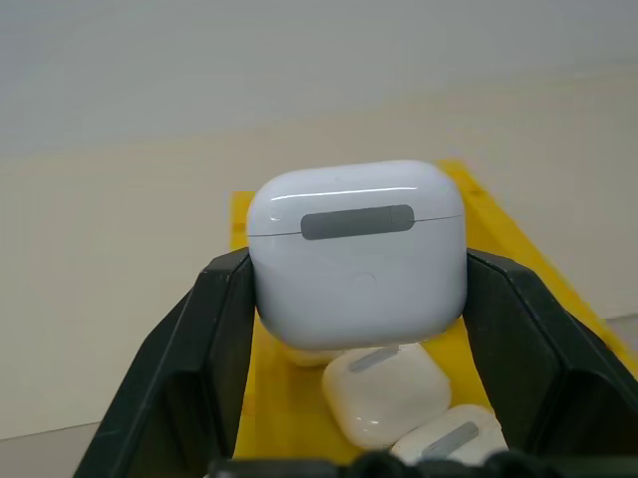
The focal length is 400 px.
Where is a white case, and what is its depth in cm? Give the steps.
Position in the image: (357, 246)
Edge pixels: (254, 266), (464, 245)
Apparent size = sqrt((464 - 254)^2 + (266 - 245)^2) = 211 px
True size ≈ 4.7 cm
Distance from the camera = focal length * true size / apparent size = 400 * 4.7 / 211 = 8.9 cm
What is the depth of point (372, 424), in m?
0.15
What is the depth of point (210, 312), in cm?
6.8
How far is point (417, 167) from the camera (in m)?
0.09
